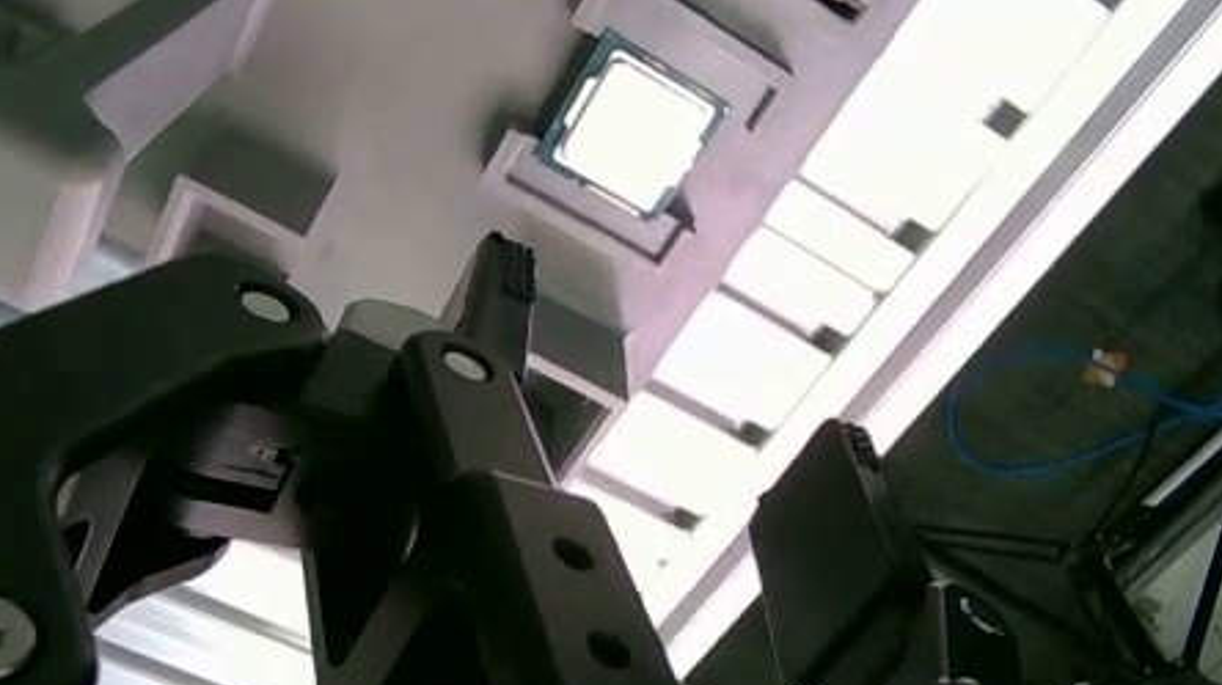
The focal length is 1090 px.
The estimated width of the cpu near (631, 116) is 3.7 cm.
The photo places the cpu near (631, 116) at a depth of 27.7 cm.
